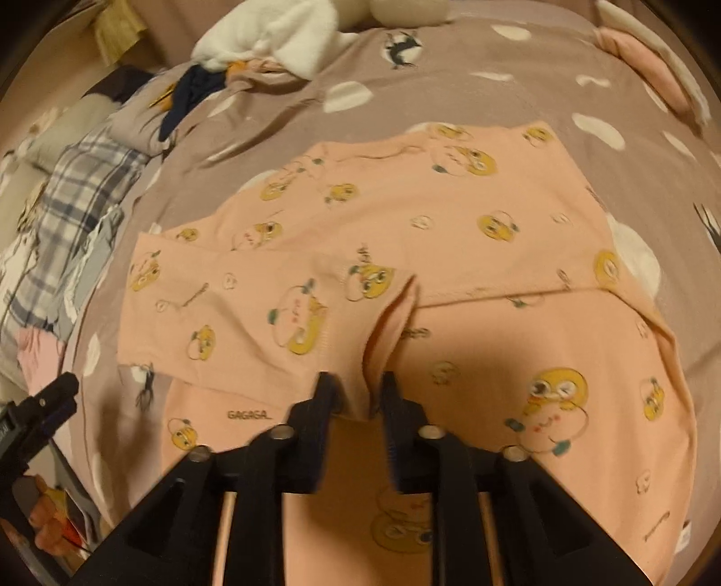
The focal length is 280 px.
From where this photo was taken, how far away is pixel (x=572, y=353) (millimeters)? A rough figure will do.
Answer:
Around 111 mm.
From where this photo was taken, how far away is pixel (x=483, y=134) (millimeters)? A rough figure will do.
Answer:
Around 190 mm.
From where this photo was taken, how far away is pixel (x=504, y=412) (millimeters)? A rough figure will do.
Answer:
Around 112 mm.
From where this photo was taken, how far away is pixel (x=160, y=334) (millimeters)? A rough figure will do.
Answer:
Around 170 mm.
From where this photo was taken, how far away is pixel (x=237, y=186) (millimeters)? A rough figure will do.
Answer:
Around 274 mm.
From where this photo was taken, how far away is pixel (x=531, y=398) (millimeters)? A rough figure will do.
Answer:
Around 110 mm.
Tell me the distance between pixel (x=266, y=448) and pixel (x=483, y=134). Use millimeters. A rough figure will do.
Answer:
Roughly 264 mm.
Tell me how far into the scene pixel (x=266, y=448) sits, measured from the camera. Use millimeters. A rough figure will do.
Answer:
Its depth is about 69 mm.
